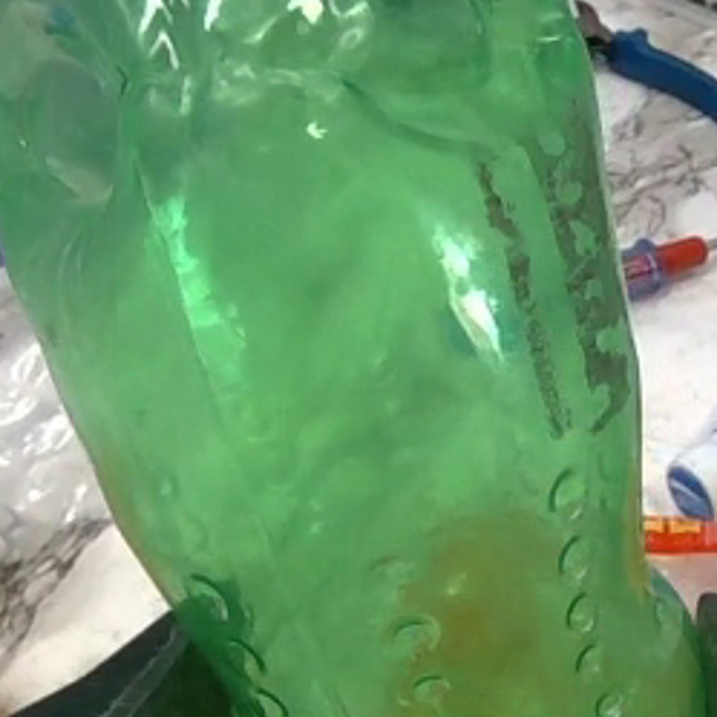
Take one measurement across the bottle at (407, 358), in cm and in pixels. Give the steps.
Actual size ≈ 5.5 cm
Edges: (73, 418), (626, 319)
Size in pixels = sqrt((626 - 73)^2 + (418 - 319)^2) = 562 px
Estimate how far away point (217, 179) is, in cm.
9.2
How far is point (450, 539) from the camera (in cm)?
10.4
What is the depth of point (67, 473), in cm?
42.8
